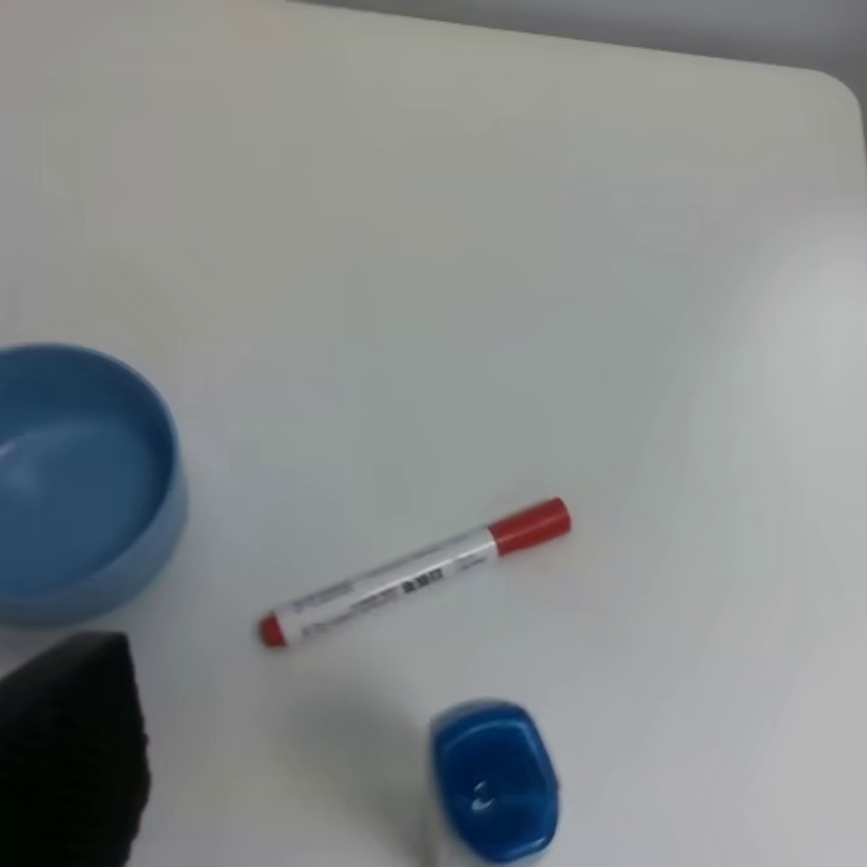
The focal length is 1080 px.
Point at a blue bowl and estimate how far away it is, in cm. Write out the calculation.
Position in the image: (91, 479)
Edge pixels: (92, 351), (92, 615)
Apparent size = 615 - 351 = 264 px
Real size ≈ 10.8 cm
Distance = focal length * real size / apparent size = 1080 * 10.8 / 264 = 44.2 cm
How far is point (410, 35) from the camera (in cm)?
63.3
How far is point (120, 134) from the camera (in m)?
0.571
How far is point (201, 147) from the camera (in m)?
0.574
